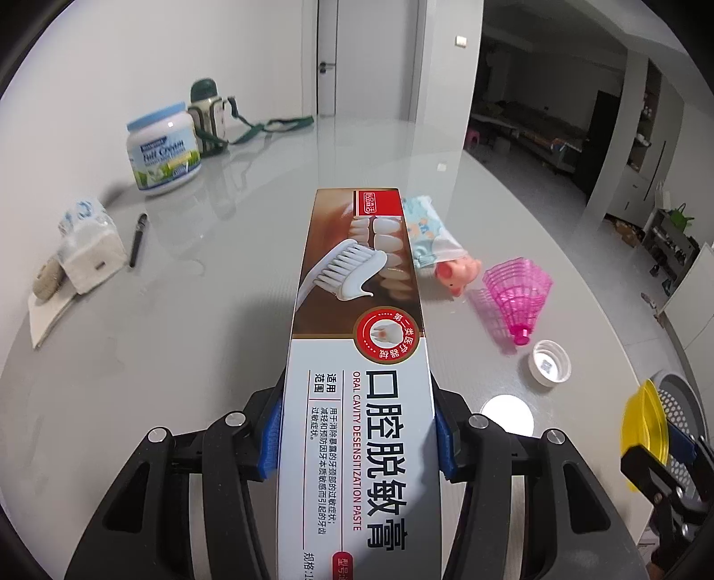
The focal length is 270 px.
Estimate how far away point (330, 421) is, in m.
0.083
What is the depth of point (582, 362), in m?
0.189
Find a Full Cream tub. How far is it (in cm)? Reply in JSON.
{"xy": [163, 150], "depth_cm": 33.2}
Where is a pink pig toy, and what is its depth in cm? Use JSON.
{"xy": [458, 272], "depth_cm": 21.9}
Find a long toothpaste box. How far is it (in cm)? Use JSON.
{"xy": [357, 357], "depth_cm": 9.8}
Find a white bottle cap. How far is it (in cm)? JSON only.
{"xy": [551, 362], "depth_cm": 18.9}
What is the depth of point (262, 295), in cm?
23.3
